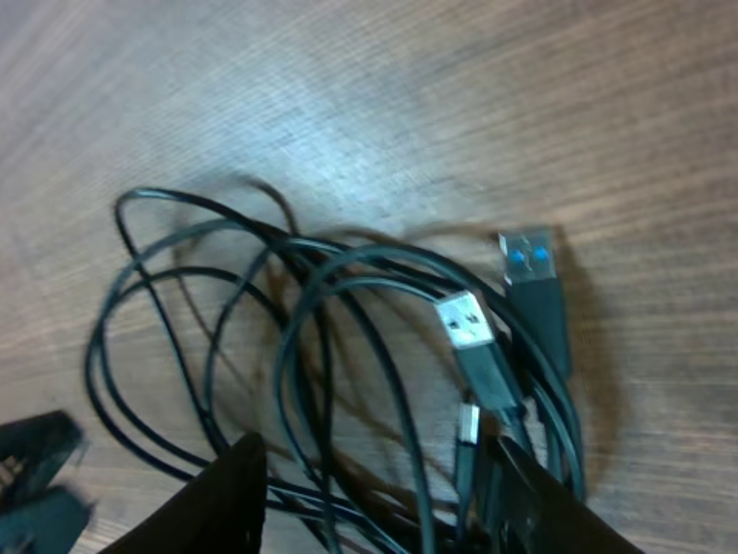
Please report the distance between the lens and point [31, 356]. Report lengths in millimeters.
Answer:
roughly 324mm
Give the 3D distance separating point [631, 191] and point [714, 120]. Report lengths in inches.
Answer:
roughly 0.8in
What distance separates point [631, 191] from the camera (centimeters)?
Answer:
roughly 11.5cm
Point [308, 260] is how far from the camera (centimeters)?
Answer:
roughly 16.9cm
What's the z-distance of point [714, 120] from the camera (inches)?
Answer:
roughly 4.0in
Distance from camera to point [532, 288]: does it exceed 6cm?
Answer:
yes
